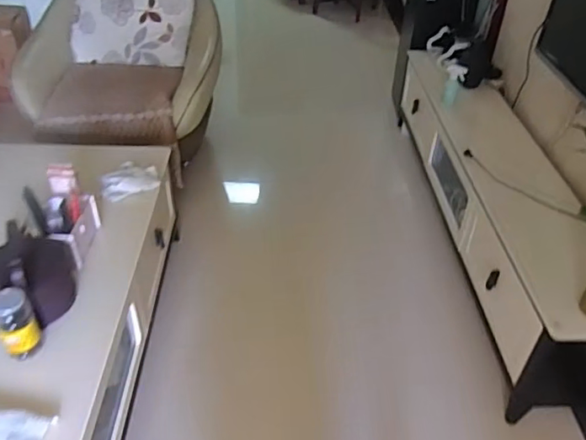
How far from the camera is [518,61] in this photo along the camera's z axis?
2.27 meters

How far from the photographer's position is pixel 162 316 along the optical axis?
6.539ft

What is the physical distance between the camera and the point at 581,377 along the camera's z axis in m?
1.70

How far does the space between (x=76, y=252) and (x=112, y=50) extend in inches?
54.64

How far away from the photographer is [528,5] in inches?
84.92

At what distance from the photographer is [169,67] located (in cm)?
248.6

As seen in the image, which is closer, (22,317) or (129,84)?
(22,317)

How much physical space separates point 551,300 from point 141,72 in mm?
1917

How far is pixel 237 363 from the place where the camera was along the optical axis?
5.976 feet

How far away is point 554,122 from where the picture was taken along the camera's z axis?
200.3 cm

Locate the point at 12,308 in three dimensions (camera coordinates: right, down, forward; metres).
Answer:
(-0.628, 0.197, 1.195)

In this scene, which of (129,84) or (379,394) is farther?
(129,84)

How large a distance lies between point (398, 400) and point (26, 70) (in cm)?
209.1

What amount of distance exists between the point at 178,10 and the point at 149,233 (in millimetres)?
1318

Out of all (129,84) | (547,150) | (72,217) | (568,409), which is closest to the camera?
(72,217)

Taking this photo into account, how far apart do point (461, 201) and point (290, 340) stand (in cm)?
86.1

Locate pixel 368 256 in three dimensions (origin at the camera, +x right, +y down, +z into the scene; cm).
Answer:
(32.1, 15.6, 226.8)

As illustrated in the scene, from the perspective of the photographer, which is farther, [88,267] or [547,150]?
[547,150]

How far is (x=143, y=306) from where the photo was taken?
5.451ft

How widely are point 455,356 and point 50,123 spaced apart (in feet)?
5.94

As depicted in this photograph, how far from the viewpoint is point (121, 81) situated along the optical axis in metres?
2.38

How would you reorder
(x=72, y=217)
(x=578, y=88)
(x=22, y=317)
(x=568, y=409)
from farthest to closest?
(x=578, y=88), (x=568, y=409), (x=72, y=217), (x=22, y=317)

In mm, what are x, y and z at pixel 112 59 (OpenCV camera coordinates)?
(-860, -764, 2543)
